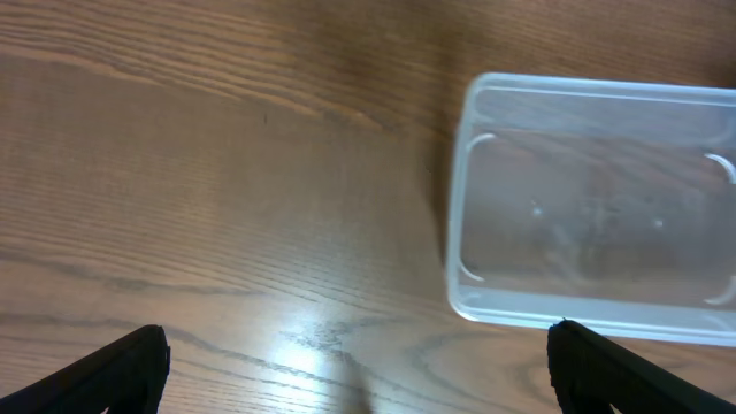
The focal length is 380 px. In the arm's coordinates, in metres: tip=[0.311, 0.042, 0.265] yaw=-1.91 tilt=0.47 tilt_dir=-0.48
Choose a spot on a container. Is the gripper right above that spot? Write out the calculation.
Container: pixel (591, 235)
Where the gripper would land: (349, 244)
Offset right in the picture ≈ 0.251 m
Offset up in the picture ≈ 0.011 m
Picture right, in the arm's axes = (cos(yaw), sin(yaw)) = (cos(-1.91), sin(-1.91)) = (-0.333, -0.943)
Picture up, in the arm's axes = (-sin(yaw), cos(yaw)) = (0.943, -0.333)
Move = offset right * picture right + offset up * picture up = 0.251 * (-0.333, -0.943) + 0.011 * (0.943, -0.333) = (-0.073, -0.240) m
New position = tip + move = (0.311, 0.042) + (-0.073, -0.240) = (0.238, -0.198) m
Length of the move = sqrt((-0.073)^2 + (-0.240)^2) = 0.251 m
Lined up (within 0.02 m)? 0.251 >= 0.02, so no
